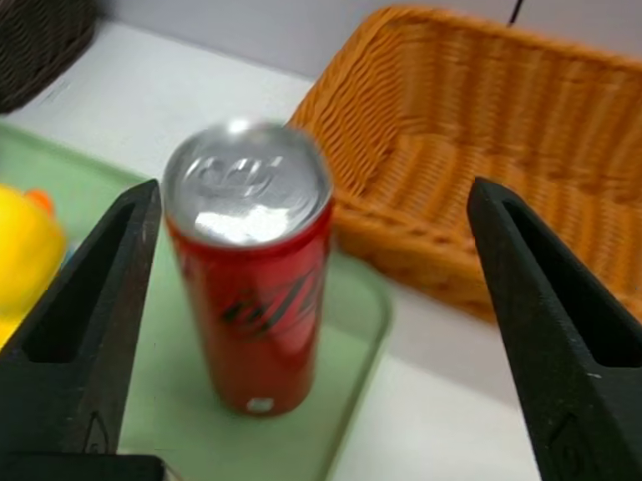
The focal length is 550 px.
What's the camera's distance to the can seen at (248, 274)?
6.6 in
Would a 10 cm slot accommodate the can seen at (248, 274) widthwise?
Yes
